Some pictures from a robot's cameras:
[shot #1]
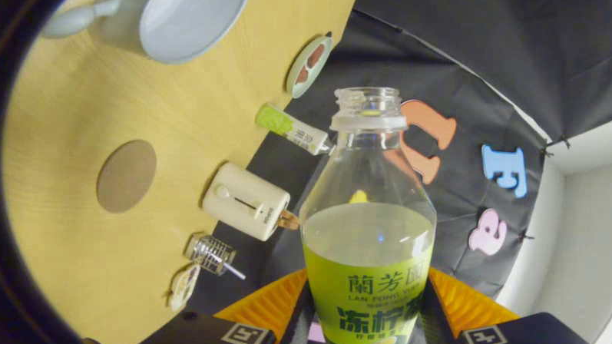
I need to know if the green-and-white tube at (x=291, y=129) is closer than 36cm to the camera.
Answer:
no
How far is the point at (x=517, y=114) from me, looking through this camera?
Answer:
around 90.9cm
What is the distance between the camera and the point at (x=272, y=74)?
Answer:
around 64.0cm
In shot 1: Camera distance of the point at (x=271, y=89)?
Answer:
around 71.9cm
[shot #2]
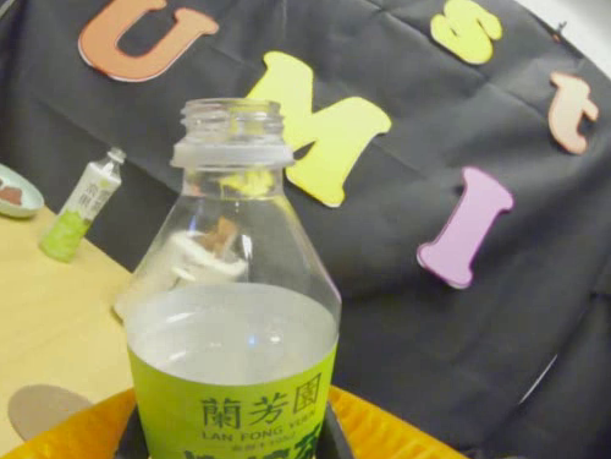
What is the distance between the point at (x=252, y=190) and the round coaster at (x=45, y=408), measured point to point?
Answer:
around 33.1cm
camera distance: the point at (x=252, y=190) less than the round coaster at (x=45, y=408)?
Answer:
yes
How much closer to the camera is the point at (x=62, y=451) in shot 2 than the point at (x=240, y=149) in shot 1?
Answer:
68.9cm
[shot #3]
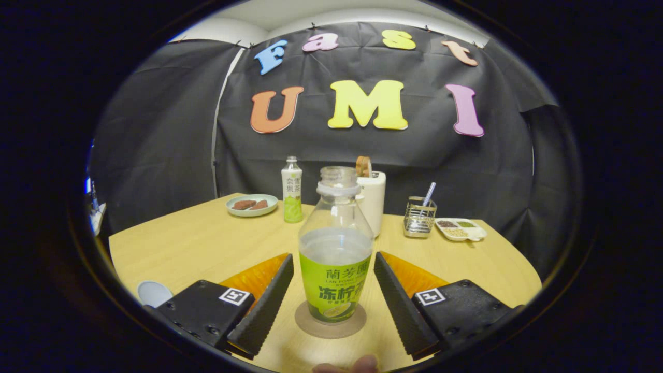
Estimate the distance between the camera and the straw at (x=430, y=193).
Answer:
around 44.4cm
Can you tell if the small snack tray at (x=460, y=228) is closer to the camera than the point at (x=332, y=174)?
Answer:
no
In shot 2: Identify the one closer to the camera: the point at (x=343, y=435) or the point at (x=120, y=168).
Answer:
the point at (x=343, y=435)
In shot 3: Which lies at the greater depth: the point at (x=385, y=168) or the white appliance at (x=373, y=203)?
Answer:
the point at (x=385, y=168)
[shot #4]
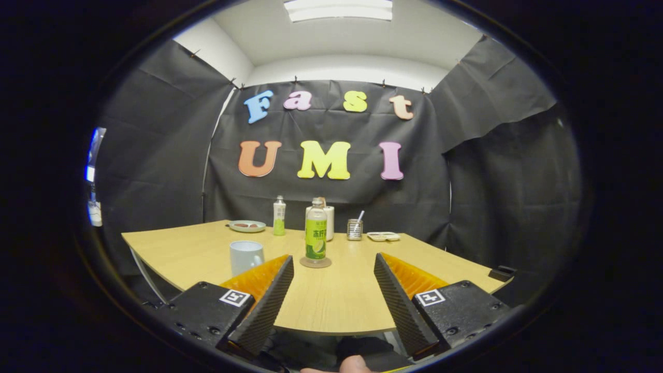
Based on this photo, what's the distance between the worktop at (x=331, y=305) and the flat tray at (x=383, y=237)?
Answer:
around 61.1cm
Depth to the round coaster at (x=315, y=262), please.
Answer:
around 44.3cm
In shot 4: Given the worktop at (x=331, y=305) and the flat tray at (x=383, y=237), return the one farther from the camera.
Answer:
the flat tray
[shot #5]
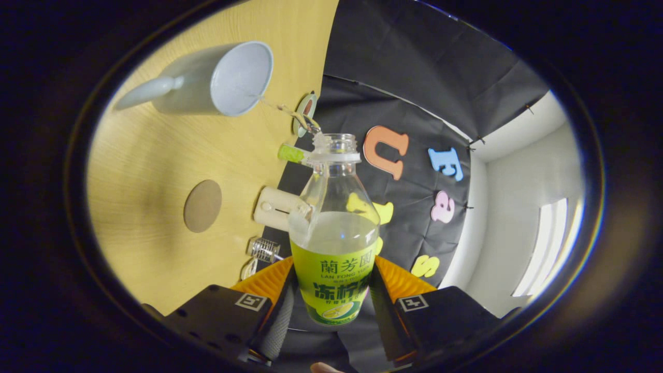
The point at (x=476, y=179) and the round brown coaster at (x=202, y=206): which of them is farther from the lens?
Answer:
the point at (x=476, y=179)
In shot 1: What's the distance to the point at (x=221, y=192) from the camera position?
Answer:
around 52.3cm
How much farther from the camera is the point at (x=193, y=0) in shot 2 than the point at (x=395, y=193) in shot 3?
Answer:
16.0cm
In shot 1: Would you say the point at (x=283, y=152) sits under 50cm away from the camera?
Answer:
no
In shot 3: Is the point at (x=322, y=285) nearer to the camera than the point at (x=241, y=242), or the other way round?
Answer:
the point at (x=322, y=285)
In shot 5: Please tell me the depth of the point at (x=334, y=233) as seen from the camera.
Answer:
around 9.3cm
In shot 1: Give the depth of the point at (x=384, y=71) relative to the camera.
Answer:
around 86.3cm
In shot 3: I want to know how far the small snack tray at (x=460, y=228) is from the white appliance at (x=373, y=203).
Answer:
around 33.1cm
